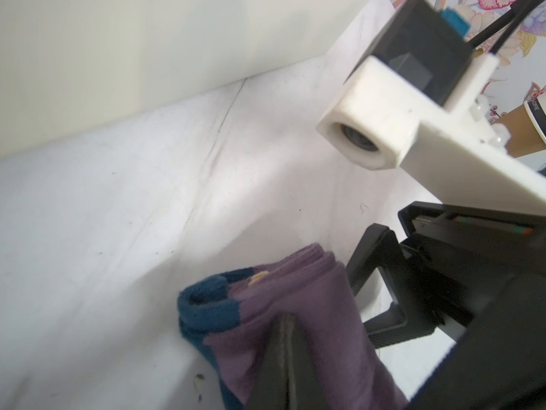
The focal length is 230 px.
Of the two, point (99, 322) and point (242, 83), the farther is point (242, 83).
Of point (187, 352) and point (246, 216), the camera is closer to point (187, 352).
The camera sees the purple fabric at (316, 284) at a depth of 9.8 centimeters.
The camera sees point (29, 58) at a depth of 6.7 centimeters.
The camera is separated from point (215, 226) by 12.3 centimeters.
